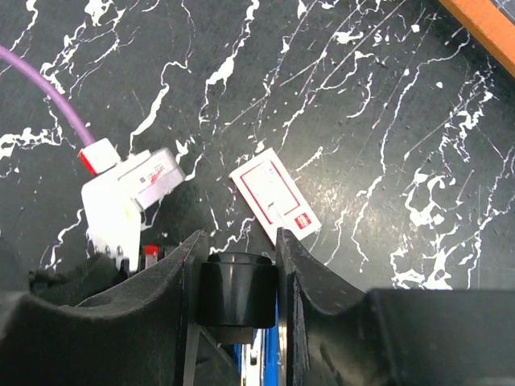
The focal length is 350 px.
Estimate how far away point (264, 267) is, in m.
0.133
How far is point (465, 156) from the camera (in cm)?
26.3
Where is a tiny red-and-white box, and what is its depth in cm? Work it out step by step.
Position in the image: (275, 197)
Edge pixels: (250, 160), (299, 238)
Span in pixels = √((299 - 250)² + (238 - 160)²) = 92 px
Physical span ≈ 6.8 cm
Depth = focal length · physical span / span in pixels = 350 · 6.8 / 92 = 25.9 cm
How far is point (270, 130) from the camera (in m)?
0.275
